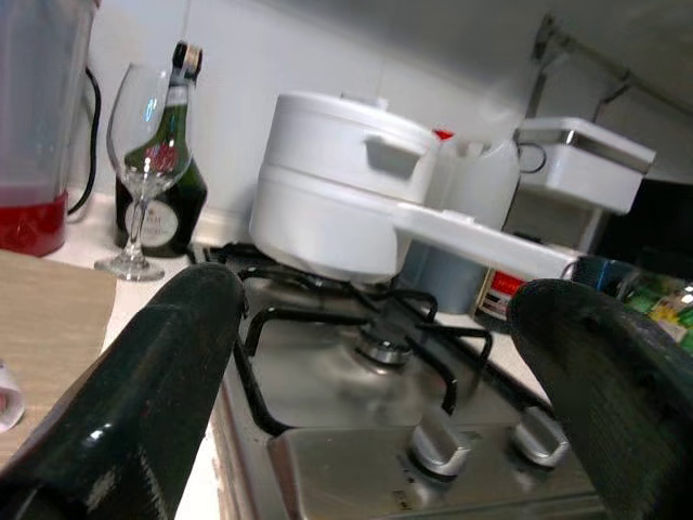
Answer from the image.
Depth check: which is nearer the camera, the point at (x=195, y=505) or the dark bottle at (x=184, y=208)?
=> Looks like the point at (x=195, y=505).
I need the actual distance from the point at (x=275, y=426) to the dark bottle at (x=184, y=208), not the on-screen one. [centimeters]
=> My estimate is 32.7cm.
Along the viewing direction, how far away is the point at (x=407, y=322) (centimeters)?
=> Somewhere near 44.6cm.
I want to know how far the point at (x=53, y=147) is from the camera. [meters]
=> I'd say 0.388m.
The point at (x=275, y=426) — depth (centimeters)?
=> 23.2cm or so.
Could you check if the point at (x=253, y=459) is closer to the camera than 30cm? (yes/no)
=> yes
